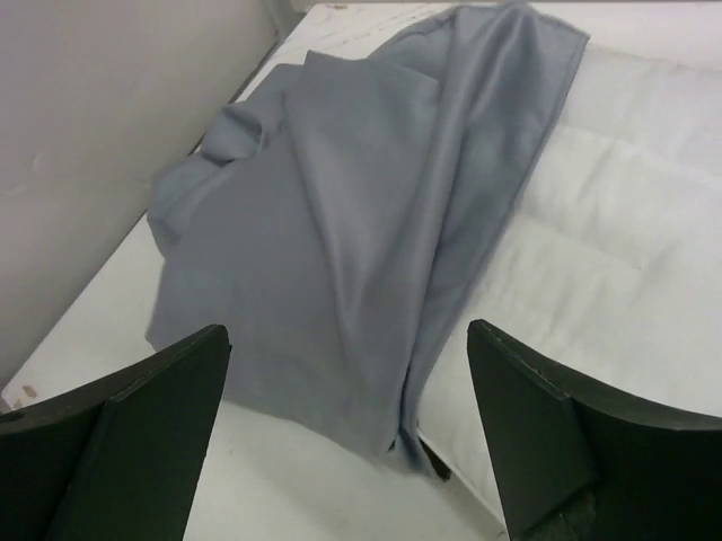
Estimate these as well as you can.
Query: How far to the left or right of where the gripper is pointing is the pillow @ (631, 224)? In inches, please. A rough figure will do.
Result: I'd say 7in to the right.
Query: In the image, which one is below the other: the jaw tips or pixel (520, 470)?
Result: In the image, pixel (520, 470) is below the jaw tips.
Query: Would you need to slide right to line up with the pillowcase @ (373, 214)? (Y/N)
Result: Y
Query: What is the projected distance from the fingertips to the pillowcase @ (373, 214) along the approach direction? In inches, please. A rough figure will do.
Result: Close to 6in.
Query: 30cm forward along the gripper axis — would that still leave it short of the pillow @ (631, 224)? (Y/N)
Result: N
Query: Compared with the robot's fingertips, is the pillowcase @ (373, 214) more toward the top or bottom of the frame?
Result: The pillowcase @ (373, 214) is closer to the top edge than the robot's fingertips.
